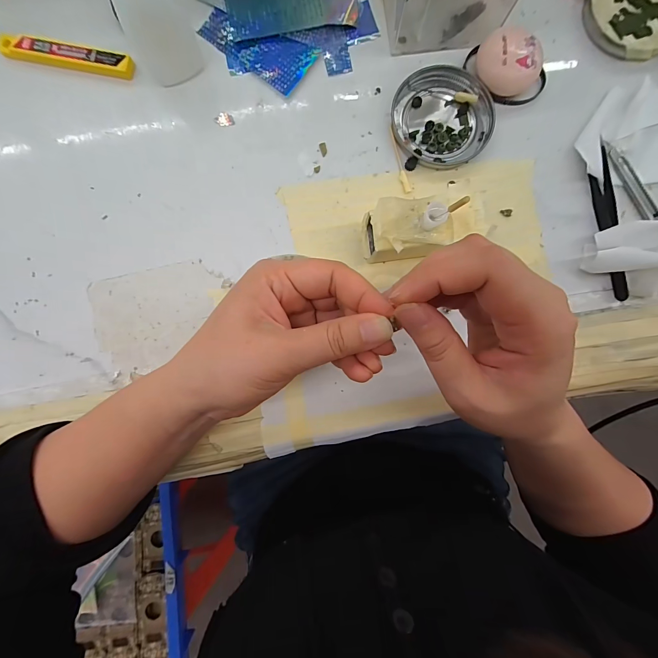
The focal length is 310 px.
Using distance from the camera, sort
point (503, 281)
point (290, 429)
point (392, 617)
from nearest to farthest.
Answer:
point (503, 281)
point (392, 617)
point (290, 429)

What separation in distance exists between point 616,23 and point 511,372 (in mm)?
334

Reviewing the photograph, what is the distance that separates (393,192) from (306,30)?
0.484 feet

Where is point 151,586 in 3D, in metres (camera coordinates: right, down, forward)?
(-0.278, 0.404, 0.494)

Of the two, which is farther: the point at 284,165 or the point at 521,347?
the point at 284,165

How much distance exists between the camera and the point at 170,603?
44.3 cm

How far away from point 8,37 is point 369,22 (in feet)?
0.93

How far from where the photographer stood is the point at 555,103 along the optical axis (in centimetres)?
25.6

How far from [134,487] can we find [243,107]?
0.941ft

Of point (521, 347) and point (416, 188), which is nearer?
point (521, 347)

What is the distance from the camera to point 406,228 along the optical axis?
216 millimetres

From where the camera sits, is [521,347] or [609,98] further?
[609,98]

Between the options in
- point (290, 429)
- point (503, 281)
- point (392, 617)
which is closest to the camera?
point (503, 281)

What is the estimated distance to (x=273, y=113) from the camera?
253 millimetres

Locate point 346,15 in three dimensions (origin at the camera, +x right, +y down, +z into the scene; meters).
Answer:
(0.014, -0.253, 0.254)

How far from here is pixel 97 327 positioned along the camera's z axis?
24.4 cm

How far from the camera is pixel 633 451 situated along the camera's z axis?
1.22 meters

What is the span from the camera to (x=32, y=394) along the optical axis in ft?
0.79

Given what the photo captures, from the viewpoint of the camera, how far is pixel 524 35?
0.23 meters

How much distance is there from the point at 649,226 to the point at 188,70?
1.186ft

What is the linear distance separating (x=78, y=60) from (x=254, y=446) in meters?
0.33

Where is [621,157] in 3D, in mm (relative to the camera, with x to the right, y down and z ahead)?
(233, -136, 250)

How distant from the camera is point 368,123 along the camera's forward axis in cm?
25.4
